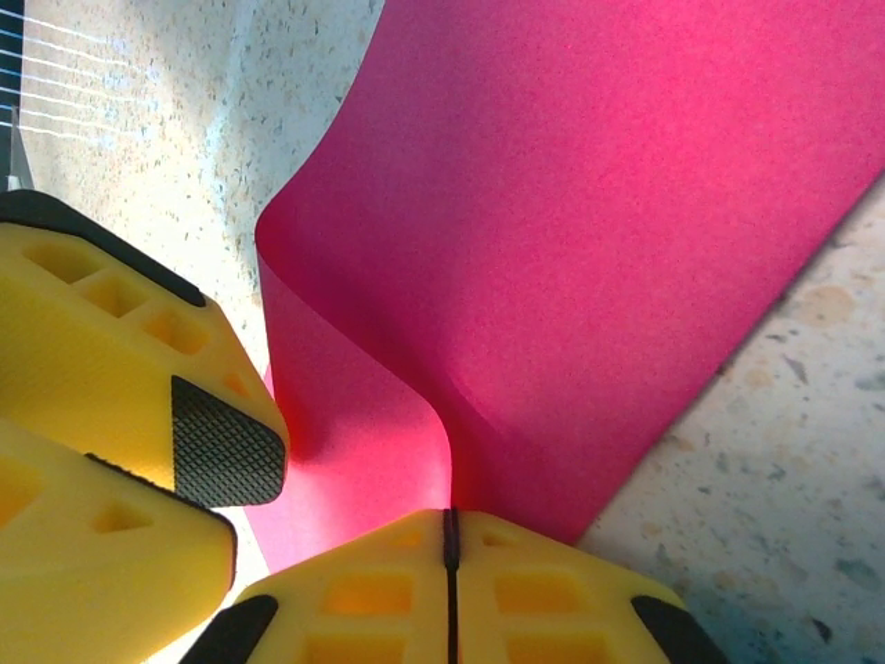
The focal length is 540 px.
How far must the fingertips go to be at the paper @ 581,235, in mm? 55 millimeters
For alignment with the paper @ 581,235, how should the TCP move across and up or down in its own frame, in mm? 18 millimeters right / 51 millimeters up
